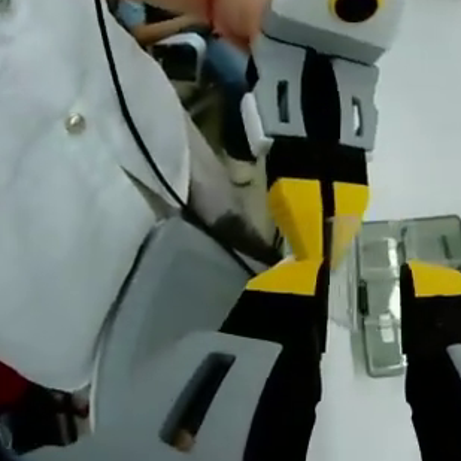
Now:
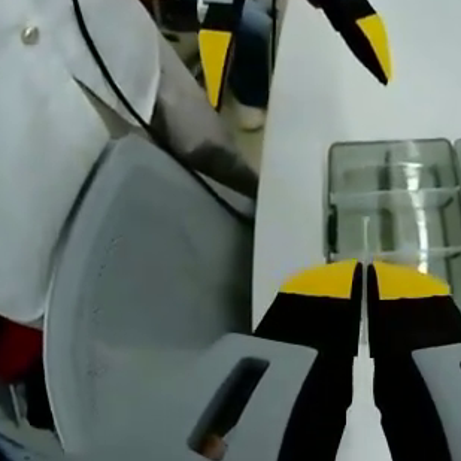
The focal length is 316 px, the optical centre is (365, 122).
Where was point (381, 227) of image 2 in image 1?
[400, 294]
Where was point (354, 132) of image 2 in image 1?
[370, 207]
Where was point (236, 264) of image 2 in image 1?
hidden
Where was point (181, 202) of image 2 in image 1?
[220, 279]
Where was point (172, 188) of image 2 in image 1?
[212, 268]
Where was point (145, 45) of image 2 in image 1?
[176, 125]
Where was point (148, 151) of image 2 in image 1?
[191, 235]
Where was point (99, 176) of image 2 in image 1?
[146, 261]
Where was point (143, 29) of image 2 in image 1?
[174, 108]
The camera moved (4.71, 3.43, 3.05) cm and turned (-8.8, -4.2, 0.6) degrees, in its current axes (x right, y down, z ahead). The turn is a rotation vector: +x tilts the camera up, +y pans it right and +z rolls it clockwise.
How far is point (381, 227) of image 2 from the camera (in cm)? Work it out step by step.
Same point in image 1: (400, 294)
Lens distortion: too large to triangulate
Depth ≈ 29.2 cm
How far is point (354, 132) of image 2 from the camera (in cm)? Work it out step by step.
Same point in image 1: (370, 207)
Lens distortion: small
Corrected for the turn = (370, 207) rotated by (8.8, 4.2, -0.6) degrees = (393, 157)
Shift in x = 393 - 354 = 39 px
Pixels from centre = 393 - 365 = 28 px
Depth = (focal length * move right - pixels from centre * move ahead) / shift = (316 * 4.71 - 28 * 3.05) / 39 = (1488.36 - 85.4) / 39 = 1402.96 / 39 = 36.0 cm
